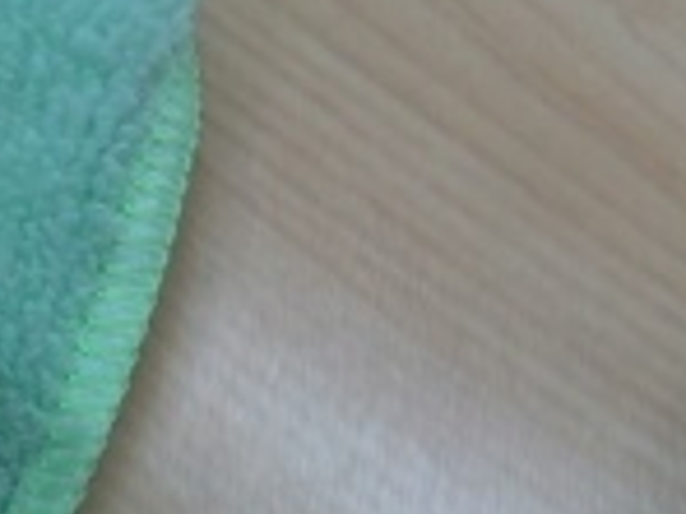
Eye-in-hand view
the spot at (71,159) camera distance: 9.6 cm
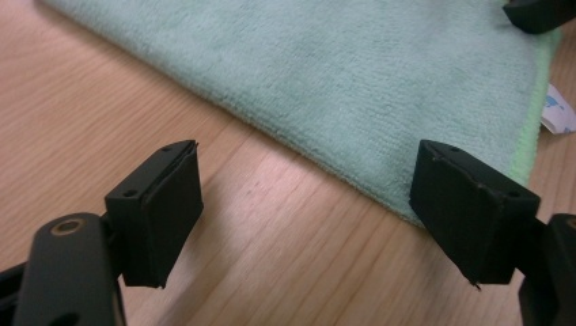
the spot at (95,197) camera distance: 10.8 cm
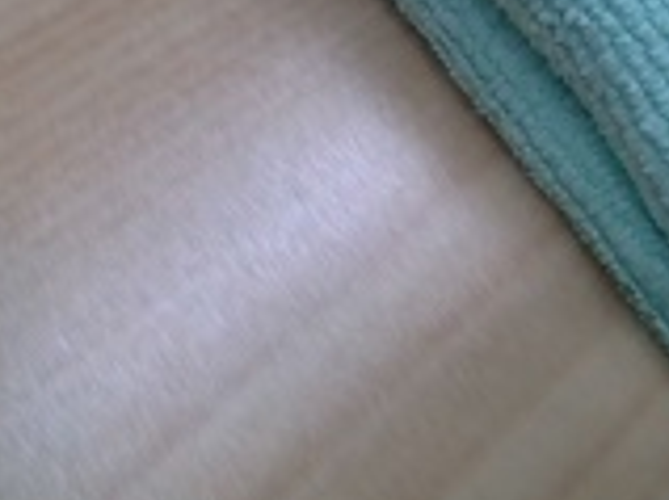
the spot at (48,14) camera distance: 11.0 cm
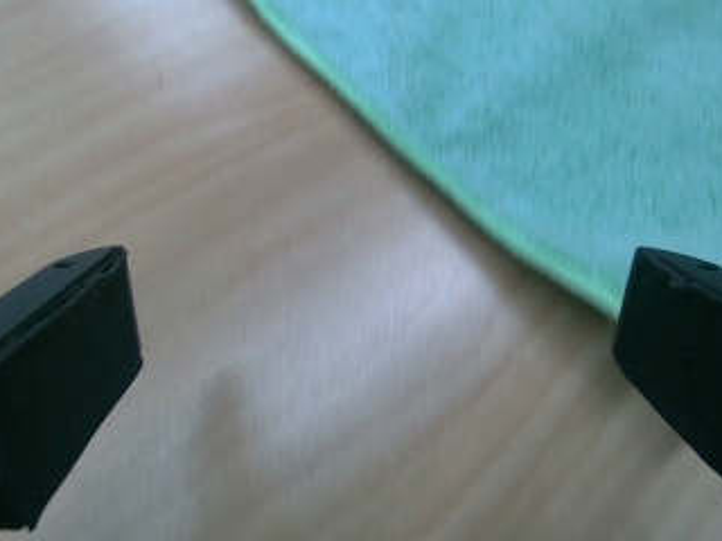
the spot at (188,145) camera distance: 15.8 cm
